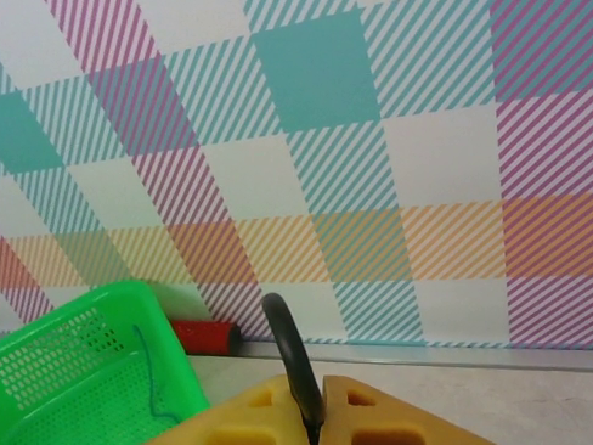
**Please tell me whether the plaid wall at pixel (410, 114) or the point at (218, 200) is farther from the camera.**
The point at (218, 200)

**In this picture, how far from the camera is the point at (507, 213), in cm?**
Around 40.7cm

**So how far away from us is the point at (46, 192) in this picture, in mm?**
Around 558mm

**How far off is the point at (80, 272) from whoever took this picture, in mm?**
Around 635mm

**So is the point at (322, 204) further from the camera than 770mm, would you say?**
Nope

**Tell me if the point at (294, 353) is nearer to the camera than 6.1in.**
Yep

